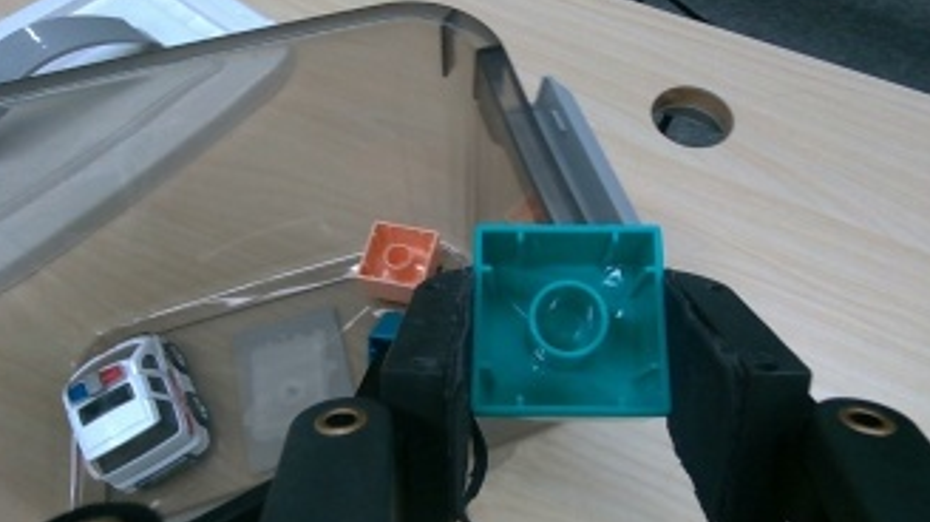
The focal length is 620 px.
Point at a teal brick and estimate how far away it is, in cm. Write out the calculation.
Location: (568, 321)
Opposite edges: (569, 225), (569, 415)
Size in pixels = 415 − 225 = 190 px
Physical size ≈ 3.1 cm
Distance = focal length × physical size / size in pixels = 620 × 3.1 / 190 = 10.1 cm
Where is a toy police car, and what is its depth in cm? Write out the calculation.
Location: (137, 409)
Opposite edges: (104, 353), (165, 474)
Size in pixels = √((165 − 104)² + (474 − 353)²) = 136 px
Physical size ≈ 5.6 cm
Distance = focal length × physical size / size in pixels = 620 × 5.6 / 136 = 25.5 cm
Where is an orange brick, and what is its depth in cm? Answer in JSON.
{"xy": [395, 251], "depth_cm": 29.3}
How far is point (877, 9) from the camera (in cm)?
135.4
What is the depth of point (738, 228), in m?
0.331
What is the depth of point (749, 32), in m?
1.317
